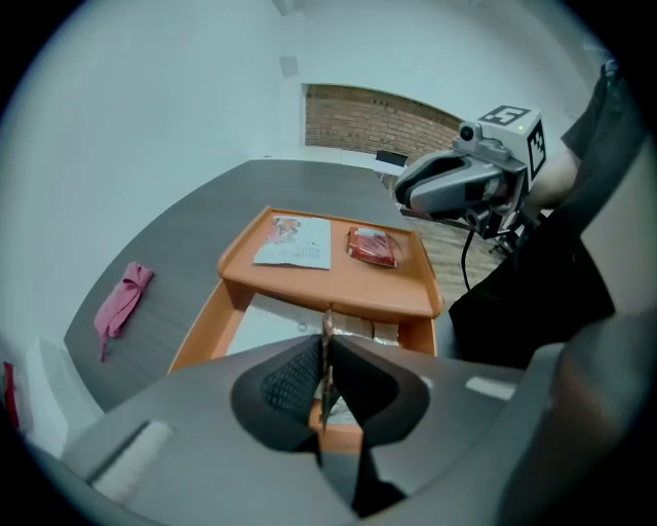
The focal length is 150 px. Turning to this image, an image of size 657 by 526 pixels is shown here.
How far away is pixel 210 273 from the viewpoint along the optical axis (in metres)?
0.233

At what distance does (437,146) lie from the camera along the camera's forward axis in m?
1.206

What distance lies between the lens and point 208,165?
529mm

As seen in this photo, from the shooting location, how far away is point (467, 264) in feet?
4.316

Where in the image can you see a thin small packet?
(327, 327)

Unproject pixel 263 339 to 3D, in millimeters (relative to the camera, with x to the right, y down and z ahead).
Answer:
(-67, 85, 153)

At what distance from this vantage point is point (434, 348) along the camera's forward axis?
0.396ft

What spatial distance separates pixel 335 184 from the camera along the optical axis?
0.557 metres

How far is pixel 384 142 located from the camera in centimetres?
129.1

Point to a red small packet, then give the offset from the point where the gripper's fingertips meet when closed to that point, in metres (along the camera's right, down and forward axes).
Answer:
(372, 247), offset (0.049, -0.071, 0.077)

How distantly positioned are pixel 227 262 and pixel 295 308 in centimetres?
9.5

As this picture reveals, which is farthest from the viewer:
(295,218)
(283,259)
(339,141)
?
(339,141)

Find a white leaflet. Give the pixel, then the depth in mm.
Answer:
(293, 243), 178 mm

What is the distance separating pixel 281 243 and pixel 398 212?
0.400 meters

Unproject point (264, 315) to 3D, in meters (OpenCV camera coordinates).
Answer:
(-0.071, 0.064, 0.170)

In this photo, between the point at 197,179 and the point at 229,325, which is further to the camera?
the point at 197,179

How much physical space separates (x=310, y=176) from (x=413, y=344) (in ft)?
2.186

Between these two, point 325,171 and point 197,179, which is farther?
point 325,171

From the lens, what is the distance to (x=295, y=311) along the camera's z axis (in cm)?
17.9

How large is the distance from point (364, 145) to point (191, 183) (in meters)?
1.544
